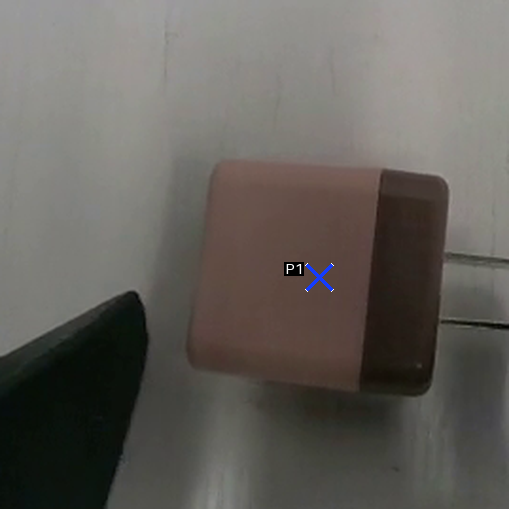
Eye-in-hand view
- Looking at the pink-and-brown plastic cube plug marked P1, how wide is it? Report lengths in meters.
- about 0.043 metres
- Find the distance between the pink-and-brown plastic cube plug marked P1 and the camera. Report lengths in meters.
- about 0.131 metres
